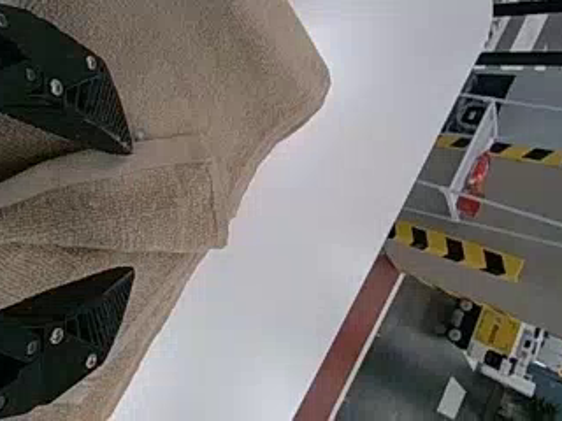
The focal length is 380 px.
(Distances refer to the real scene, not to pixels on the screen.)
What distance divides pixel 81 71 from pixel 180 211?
9.2 cm

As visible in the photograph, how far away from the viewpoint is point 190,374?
32.0cm

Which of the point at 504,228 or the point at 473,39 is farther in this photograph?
the point at 504,228

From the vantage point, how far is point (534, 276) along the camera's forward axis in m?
1.76

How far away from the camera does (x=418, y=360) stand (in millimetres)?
4173

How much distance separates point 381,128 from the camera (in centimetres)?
44.3

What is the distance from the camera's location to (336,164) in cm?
39.5

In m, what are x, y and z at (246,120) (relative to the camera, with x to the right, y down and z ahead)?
(-0.024, -0.062, 0.259)

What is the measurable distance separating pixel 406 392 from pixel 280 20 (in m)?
4.62

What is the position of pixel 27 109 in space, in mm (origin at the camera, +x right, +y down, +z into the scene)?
(-96, -38, 139)

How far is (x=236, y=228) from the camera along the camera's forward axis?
1.034 ft

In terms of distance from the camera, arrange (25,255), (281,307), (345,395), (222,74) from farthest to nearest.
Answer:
1. (345,395)
2. (281,307)
3. (222,74)
4. (25,255)

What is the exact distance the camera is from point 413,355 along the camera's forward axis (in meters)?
3.97

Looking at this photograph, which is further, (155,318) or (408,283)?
(408,283)

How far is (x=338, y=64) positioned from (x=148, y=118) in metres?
0.20

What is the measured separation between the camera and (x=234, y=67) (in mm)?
240

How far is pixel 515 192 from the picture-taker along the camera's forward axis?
196.0 cm

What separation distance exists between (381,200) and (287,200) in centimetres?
18.2

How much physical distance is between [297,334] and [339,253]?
0.10 m

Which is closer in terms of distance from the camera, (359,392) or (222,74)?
(222,74)

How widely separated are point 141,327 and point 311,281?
0.712ft

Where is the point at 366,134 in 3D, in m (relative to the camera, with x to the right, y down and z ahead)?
(0.093, -0.084, 0.421)

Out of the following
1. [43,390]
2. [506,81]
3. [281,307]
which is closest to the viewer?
[43,390]
